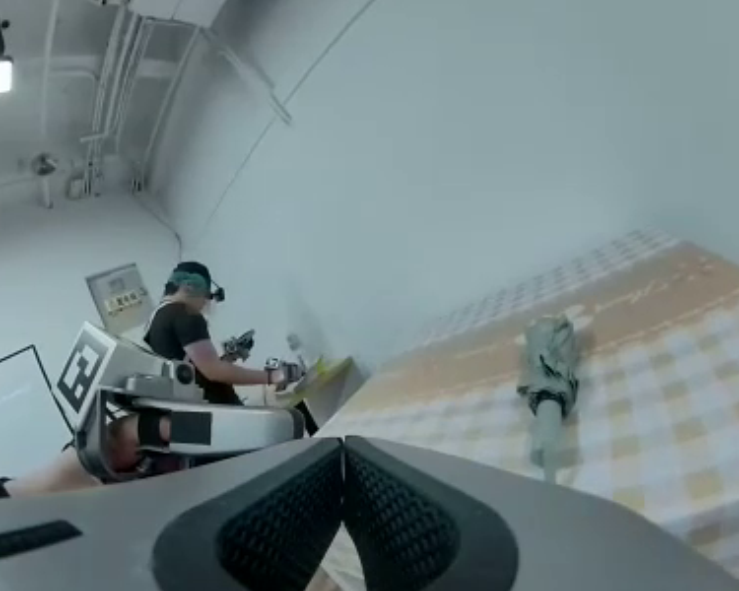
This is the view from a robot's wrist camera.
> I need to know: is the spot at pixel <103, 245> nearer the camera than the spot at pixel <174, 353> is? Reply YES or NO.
NO
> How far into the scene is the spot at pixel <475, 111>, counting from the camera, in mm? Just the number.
1010
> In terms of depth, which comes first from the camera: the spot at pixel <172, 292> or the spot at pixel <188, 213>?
spot at pixel <172, 292>
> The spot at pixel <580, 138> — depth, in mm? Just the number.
859
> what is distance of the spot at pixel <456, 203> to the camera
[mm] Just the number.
1182
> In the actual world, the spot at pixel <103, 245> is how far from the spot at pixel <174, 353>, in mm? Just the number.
1815
